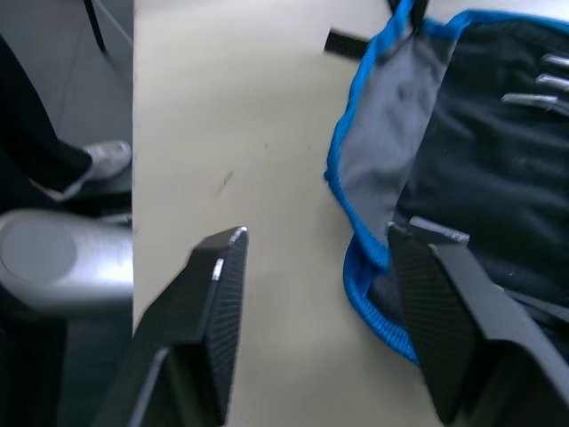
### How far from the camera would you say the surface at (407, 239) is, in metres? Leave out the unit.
0.084

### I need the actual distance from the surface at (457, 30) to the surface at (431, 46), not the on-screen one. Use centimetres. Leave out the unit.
1.8

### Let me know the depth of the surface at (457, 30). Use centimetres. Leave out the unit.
18.2

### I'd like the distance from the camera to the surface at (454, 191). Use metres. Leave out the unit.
0.134

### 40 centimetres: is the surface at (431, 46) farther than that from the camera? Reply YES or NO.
NO

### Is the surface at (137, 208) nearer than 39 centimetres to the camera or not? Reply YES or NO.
YES

